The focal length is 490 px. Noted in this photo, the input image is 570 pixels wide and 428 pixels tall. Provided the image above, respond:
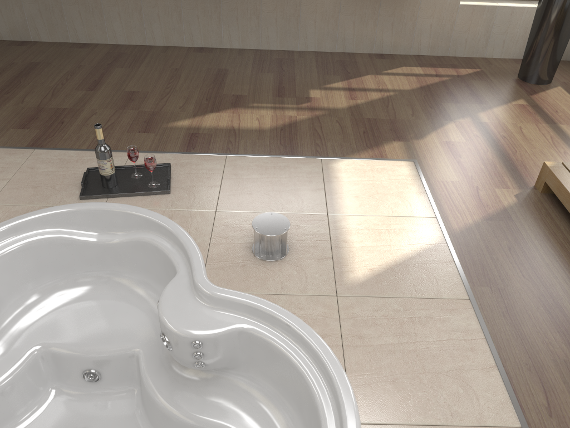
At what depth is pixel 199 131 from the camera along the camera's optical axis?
281 centimetres

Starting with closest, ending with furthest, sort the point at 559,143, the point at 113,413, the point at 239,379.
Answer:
the point at 239,379, the point at 113,413, the point at 559,143

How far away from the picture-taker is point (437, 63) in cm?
386

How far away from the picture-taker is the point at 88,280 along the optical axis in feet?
7.54

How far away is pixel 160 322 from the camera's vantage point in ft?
5.87

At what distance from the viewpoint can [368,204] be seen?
229 centimetres

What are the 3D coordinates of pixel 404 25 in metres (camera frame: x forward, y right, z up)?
(3.86, 0.93, 1.47)

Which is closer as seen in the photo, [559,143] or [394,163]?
[394,163]

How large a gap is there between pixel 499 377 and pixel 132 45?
11.6 feet

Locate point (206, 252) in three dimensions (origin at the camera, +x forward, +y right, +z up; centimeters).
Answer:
(198, -32, -15)

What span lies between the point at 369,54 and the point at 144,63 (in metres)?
1.75

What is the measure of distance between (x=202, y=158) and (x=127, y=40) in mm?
1933

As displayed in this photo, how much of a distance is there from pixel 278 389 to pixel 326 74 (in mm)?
2446

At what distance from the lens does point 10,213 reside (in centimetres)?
214

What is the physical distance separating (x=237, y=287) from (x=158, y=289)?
1.91 ft

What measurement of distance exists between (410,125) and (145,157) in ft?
5.19

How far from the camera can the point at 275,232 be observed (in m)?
1.89

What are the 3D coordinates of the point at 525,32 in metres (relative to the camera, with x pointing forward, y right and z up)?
(3.89, 1.89, 1.43)

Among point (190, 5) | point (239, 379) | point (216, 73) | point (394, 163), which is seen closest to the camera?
point (239, 379)

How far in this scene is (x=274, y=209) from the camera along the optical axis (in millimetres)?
2228

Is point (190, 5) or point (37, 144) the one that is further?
point (190, 5)

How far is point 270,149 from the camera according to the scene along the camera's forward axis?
8.76ft

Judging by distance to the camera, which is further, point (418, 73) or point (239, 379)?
point (418, 73)
